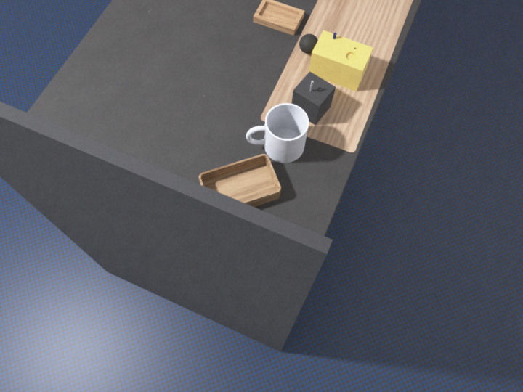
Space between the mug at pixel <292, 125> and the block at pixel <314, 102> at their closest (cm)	3.7 cm
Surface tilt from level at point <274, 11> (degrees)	0 deg
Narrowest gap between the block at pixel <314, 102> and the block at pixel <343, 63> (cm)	4.6 cm
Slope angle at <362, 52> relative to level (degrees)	0 deg
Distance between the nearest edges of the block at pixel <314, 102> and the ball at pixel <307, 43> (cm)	9.1 cm
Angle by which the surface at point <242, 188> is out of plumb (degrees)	90 deg
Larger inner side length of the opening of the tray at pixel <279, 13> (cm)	8.4 cm
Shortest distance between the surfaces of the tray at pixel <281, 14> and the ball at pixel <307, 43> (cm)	3.1 cm
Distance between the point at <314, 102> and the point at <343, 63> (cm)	11.4 cm
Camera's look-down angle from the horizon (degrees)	67 deg
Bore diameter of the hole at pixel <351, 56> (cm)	2.2 cm
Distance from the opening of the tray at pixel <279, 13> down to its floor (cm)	0.8 cm
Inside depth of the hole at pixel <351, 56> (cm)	0.5 cm
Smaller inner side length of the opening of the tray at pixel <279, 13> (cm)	4.6 cm
